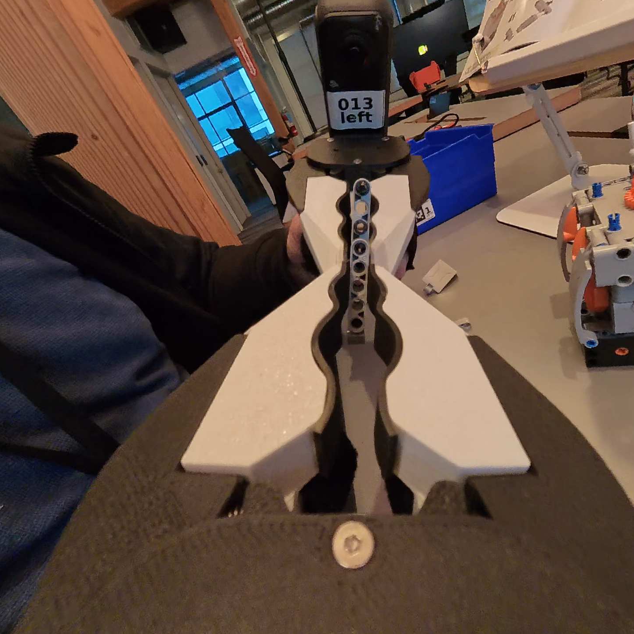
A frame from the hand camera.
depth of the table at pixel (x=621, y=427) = 181 millimeters
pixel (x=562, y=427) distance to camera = 66 millimeters
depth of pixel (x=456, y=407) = 72 millimeters
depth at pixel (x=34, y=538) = 218 millimeters
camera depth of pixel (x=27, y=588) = 213 millimeters
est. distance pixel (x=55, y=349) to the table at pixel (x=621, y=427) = 364 millimeters
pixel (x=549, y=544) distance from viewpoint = 51 millimeters
